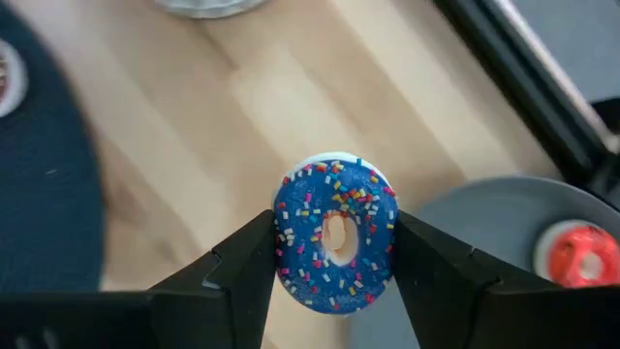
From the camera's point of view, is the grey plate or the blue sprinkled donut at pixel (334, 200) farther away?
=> The grey plate.
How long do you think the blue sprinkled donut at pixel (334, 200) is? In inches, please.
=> Approx. 2 inches.
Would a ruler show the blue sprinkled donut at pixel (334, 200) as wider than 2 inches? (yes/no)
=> No.
